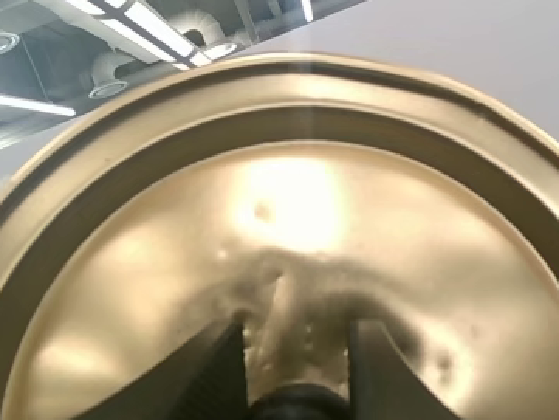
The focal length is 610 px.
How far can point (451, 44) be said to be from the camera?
31.7 cm

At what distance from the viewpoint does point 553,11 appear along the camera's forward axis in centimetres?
31.2

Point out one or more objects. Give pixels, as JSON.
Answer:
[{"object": "lid", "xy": [321, 183]}]

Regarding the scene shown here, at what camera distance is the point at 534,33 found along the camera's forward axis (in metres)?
0.310

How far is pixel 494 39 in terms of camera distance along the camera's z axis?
12.34 inches

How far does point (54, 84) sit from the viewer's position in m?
3.088
